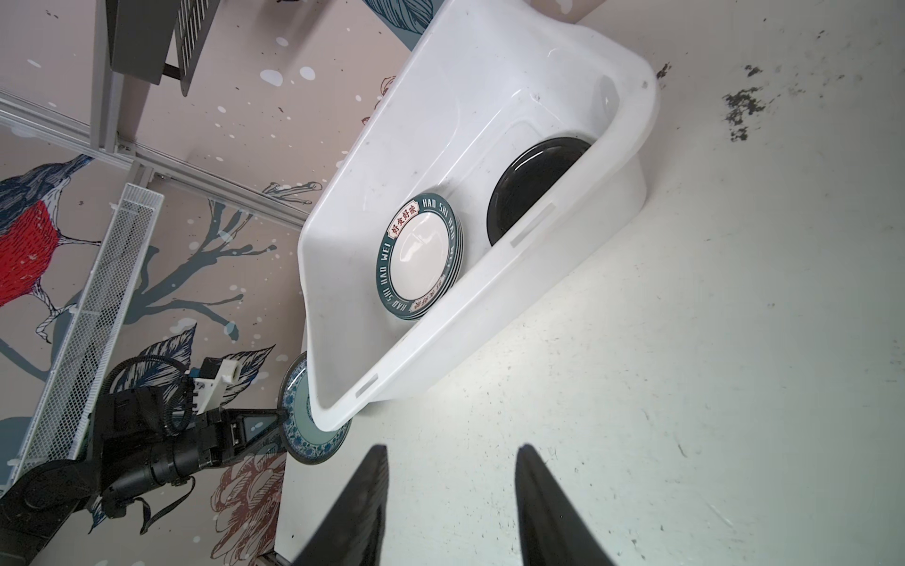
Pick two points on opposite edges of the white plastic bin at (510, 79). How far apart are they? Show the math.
Actual size ~ 39.0 cm
Opposite edges: (336, 428), (590, 30)
Apparent size = sqrt((590 - 336)**2 + (428 - 30)**2) = 472 px
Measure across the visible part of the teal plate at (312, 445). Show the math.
Actual size ~ 13.7 cm
Opposite edges: (283, 381), (331, 455)
Apparent size = sqrt((331 - 283)**2 + (455 - 381)**2) = 88 px
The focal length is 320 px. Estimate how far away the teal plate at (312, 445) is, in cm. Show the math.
Depth = focal length * actual size / apparent size = 320 * 13.7 / 88 = 49.8 cm
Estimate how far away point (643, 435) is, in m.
0.271
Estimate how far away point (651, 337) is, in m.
0.282
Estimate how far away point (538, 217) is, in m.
0.218
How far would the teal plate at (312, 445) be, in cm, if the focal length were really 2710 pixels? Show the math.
Depth = focal length * actual size / apparent size = 2710 * 13.7 / 88 = 421.9 cm
